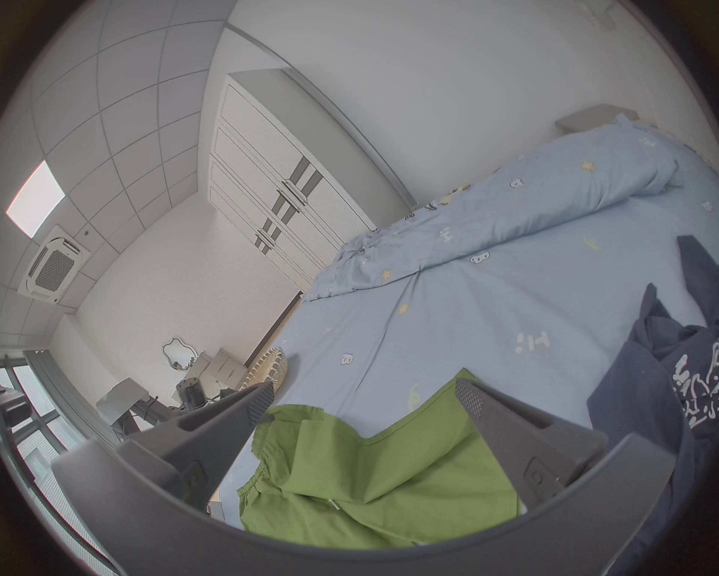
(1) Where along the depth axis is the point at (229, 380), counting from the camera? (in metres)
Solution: 2.431m.
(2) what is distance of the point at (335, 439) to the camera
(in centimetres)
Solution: Depth: 24.0cm.
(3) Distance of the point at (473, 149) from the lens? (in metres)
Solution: 0.963m from the camera.
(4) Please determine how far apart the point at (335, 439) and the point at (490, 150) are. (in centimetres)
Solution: Looks like 154.7cm.
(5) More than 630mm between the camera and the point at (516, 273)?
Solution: no
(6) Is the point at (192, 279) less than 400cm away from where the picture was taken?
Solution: yes
